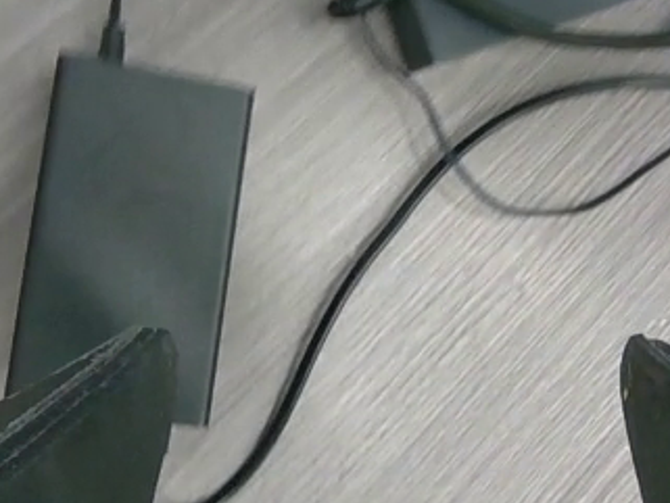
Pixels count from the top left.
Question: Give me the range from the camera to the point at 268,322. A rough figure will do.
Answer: Roughly 30 cm

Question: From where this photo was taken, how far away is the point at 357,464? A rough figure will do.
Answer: Roughly 31 cm

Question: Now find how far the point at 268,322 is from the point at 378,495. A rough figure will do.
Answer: Roughly 8 cm

